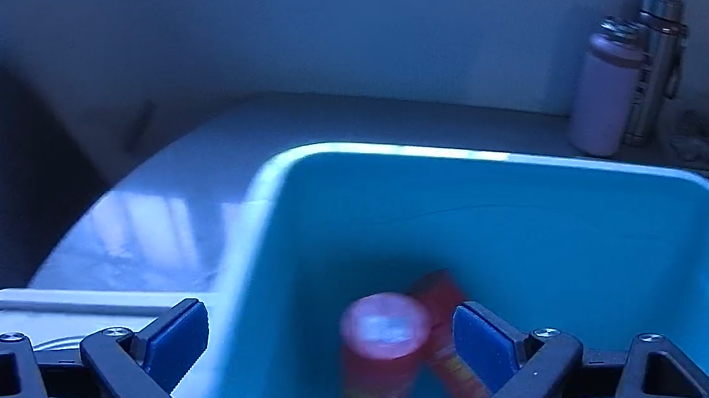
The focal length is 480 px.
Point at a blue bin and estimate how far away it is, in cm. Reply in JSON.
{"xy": [598, 251], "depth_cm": 31.0}
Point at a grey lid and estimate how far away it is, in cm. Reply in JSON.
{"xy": [662, 4], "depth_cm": 51.9}
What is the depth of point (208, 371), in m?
0.180
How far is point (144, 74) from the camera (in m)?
0.768
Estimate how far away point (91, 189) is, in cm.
89.0
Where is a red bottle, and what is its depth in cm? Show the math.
Pixel: (383, 329)
Endpoints: (342, 363), (421, 361)
Size in the image = √((421 - 342)² + (363 - 361)²) = 79 px
Physical size ≈ 4.8 cm
Distance = focal length · physical size / size in the image = 480 · 4.8 / 79 = 29.2 cm
